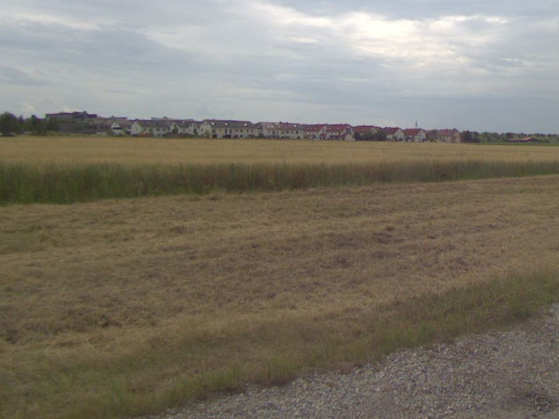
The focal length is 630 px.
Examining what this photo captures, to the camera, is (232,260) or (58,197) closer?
(232,260)

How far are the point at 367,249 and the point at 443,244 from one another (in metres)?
1.29

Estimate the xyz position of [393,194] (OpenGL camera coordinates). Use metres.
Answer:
(3.55, 0.44, -19.57)

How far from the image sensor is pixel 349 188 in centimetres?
2116

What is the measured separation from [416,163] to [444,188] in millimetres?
5665

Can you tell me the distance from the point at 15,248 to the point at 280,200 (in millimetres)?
7794

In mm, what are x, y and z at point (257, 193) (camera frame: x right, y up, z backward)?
(-585, 461, -19225)

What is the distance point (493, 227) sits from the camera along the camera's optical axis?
40.9 feet

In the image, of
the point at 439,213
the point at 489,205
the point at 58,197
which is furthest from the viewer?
the point at 58,197

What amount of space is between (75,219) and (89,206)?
168 cm

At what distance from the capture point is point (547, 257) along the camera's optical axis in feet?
29.4

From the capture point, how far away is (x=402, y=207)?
15.9 metres

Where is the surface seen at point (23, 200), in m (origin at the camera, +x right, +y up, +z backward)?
(-5.94, 0.26, -16.58)

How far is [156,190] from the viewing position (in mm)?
18757

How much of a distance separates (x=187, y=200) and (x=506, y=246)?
29.5ft

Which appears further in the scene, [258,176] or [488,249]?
[258,176]

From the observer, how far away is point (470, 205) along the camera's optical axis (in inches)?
631

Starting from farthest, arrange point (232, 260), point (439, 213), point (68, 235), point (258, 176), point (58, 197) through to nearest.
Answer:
1. point (258, 176)
2. point (58, 197)
3. point (439, 213)
4. point (68, 235)
5. point (232, 260)

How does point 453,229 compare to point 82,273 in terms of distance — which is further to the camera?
point 453,229

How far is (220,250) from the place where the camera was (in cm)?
983

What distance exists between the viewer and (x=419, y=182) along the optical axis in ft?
78.2

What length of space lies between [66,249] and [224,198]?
24.0 feet

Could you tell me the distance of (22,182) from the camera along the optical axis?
56.8ft
